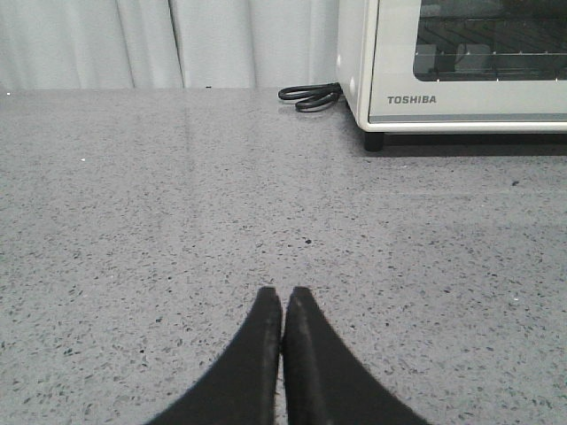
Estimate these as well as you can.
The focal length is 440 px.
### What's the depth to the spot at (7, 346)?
8.1 inches

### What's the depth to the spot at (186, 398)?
2.6 inches

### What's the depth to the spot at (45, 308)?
9.0 inches

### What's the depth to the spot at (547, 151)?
15.8 inches

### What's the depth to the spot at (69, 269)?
10.1 inches

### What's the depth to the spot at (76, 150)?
16.8 inches

